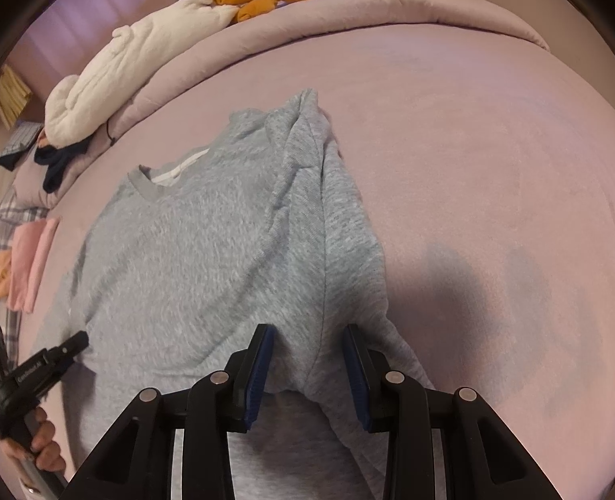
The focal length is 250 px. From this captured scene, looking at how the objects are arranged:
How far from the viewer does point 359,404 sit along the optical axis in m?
0.07

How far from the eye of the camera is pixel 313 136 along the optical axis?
0.562ft

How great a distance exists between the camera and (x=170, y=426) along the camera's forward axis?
5.6 cm

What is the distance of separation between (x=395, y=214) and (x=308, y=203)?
0.05 m

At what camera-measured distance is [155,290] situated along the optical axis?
16.1cm

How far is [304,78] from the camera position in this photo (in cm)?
24.5

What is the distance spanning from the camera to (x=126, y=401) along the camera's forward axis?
0.13m

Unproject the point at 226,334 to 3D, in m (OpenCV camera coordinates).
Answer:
(-0.046, 0.047, 0.128)

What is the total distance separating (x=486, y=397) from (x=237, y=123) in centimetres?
27.9

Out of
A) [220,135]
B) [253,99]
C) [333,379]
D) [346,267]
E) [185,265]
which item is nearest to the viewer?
[333,379]

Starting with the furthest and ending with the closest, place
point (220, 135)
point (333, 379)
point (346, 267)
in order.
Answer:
point (220, 135) → point (346, 267) → point (333, 379)

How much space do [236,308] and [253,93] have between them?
26.8 centimetres

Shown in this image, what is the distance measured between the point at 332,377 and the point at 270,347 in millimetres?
32

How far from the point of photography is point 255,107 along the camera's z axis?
0.24 meters

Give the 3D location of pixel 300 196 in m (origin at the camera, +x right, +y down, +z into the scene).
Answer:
(-0.004, -0.033, 0.148)

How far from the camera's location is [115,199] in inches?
9.69

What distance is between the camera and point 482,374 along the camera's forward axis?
0.275 feet

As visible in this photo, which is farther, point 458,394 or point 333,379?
point 333,379

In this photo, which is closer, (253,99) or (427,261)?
(427,261)

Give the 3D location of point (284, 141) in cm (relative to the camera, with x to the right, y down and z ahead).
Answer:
(-1.8, -8.6, 18.2)

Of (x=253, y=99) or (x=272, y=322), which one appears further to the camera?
(x=253, y=99)

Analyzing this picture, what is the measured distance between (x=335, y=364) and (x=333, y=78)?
0.27 meters
